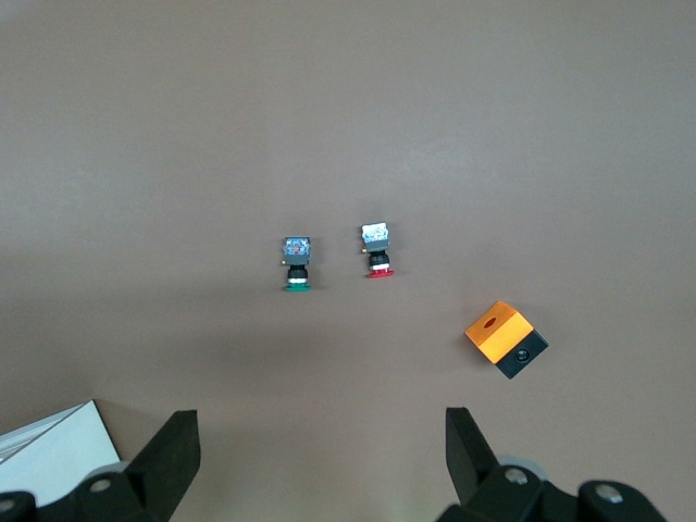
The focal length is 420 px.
- is the spot at (638, 260) closer than 40 centimetres to the camera
(Y/N)
- N.
- Work out how far the spot at (388, 77) is from the camera's viewpoint. Give it in centimeters.
- 59.5 centimetres.
- Which of the two, the spot at (129, 491) or the spot at (393, 461), is further from the camera?
- The spot at (393, 461).
